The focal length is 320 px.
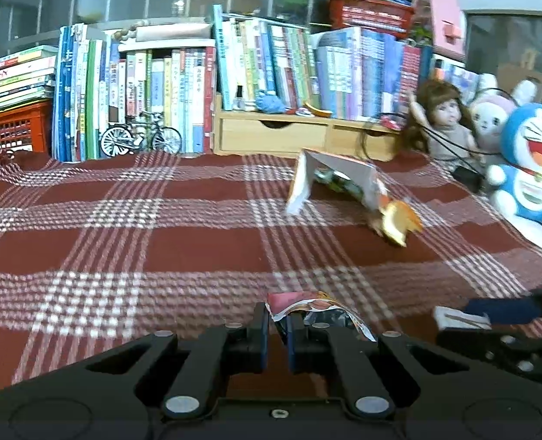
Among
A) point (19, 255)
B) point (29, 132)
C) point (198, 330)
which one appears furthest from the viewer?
point (29, 132)

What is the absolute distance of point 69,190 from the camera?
1.372 feet

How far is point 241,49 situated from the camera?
2.109ft

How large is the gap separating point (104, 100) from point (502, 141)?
82.2cm

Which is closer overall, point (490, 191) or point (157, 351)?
point (157, 351)

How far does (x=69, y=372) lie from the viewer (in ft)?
0.20

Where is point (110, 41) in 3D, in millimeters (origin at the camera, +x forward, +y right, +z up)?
(532, -331, 369)

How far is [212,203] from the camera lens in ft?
1.37

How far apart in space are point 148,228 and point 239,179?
205mm

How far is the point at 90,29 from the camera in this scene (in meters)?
0.51

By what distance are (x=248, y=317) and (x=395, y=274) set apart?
0.520ft

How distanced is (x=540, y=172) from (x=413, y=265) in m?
0.42

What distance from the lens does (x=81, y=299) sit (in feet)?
0.74

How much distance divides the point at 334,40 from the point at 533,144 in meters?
0.48

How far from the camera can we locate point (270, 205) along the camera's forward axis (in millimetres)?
426

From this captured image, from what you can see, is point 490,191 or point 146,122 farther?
point 146,122

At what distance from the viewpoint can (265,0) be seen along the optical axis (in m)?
0.79

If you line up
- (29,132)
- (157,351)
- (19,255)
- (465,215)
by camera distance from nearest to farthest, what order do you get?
(157,351) → (19,255) → (465,215) → (29,132)

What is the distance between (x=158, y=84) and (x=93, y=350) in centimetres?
59.2

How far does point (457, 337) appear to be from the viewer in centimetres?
15.6

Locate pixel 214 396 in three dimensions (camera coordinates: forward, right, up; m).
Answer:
(0.063, -0.013, -0.039)

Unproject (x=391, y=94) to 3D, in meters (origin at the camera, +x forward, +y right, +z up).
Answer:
(0.728, 0.298, 0.317)

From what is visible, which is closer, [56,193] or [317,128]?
[56,193]
